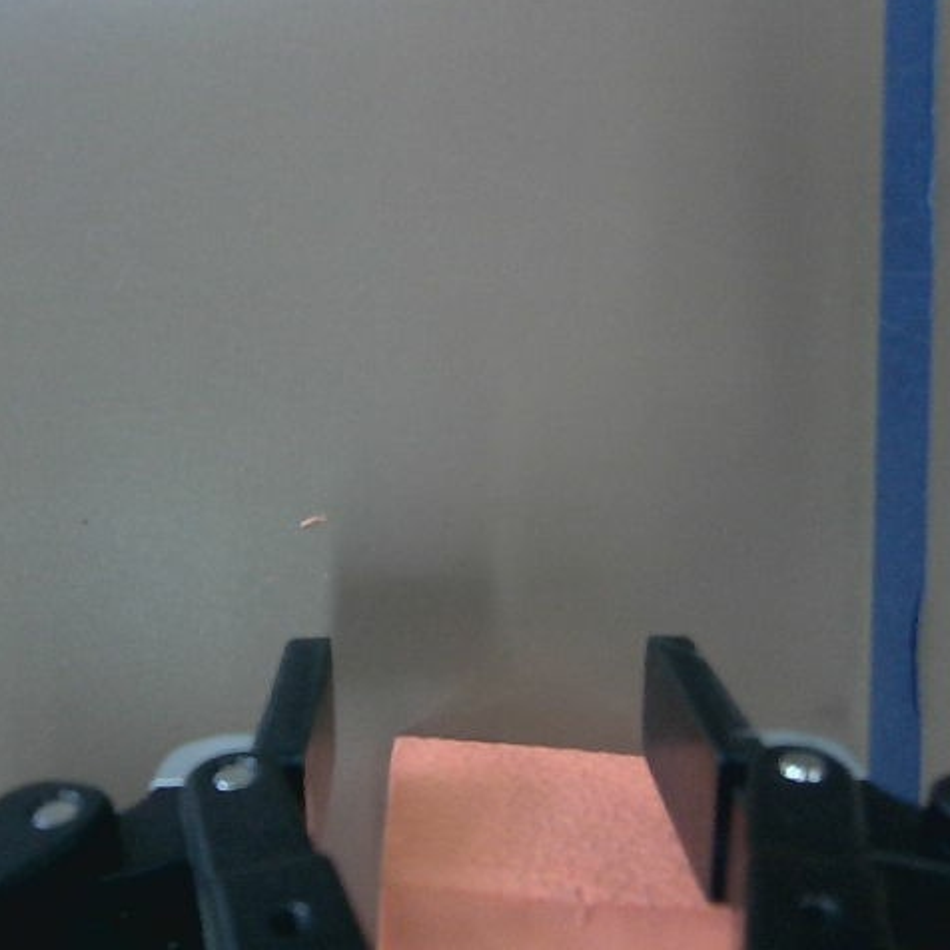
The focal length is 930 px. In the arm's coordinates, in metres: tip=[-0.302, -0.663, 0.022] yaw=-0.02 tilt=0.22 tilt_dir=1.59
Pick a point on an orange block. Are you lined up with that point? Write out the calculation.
Orange block: at (537, 843)
Where the gripper would land: (486, 668)
Offset right in the picture ≈ 0.005 m
Offset up in the picture ≈ -0.015 m
Picture right, in the arm's axes = (cos(yaw), sin(yaw)) = (cos(-0.02), sin(-0.02)) = (1.000, -0.020)
Picture up, in the arm's axes = (-sin(yaw), cos(yaw)) = (0.020, 1.000)
Move = offset right * picture right + offset up * picture up = 0.005 * (1.000, -0.020) + (-0.015) * (0.020, 1.000) = (0.005, -0.015) m
Goal = tip + move = (-0.302, -0.663) + (0.005, -0.015) = (-0.297, -0.678) m
Distance to move = sqrt(0.005^2 + (-0.015)^2) = 0.016 m
Lined up (within 0.02 m)? 0.016 < 0.02, so yes
